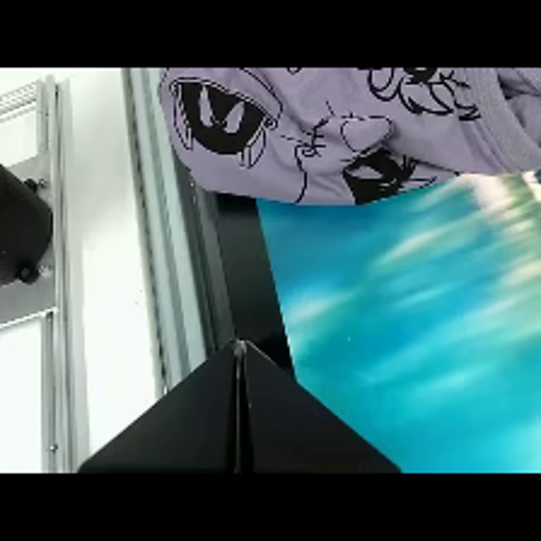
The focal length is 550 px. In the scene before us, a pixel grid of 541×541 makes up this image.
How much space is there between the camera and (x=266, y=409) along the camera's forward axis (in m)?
0.124

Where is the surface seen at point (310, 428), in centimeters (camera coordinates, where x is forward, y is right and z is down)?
(11.4, 1.6, 2.7)

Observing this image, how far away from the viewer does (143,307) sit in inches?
19.55

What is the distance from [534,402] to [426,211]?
6.37 inches

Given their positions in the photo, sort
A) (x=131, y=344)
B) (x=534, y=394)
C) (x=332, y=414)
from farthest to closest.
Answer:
(x=131, y=344)
(x=534, y=394)
(x=332, y=414)

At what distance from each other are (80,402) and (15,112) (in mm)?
387

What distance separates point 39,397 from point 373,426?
0.292 m

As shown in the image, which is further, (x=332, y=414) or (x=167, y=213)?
(x=167, y=213)

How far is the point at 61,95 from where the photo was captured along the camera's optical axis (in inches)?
25.78

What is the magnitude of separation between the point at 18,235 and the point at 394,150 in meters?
0.341

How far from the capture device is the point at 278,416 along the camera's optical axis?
0.392 ft

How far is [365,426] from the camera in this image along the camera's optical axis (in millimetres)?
382

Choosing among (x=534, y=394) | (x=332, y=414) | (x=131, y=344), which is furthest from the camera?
(x=131, y=344)

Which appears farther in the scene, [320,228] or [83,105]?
[83,105]

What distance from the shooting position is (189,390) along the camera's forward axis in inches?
5.14

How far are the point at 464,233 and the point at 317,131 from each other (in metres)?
0.144

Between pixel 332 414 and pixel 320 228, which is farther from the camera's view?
pixel 320 228

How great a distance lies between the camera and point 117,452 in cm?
9.9

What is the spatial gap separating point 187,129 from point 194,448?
17.22 inches

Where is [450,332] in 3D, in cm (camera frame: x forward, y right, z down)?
(38.7, 15.1, 2.3)

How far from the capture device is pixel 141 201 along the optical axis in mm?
548

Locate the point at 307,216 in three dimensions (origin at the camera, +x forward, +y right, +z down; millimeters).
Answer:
(468, 62, -70)

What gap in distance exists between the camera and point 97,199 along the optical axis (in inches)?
22.42
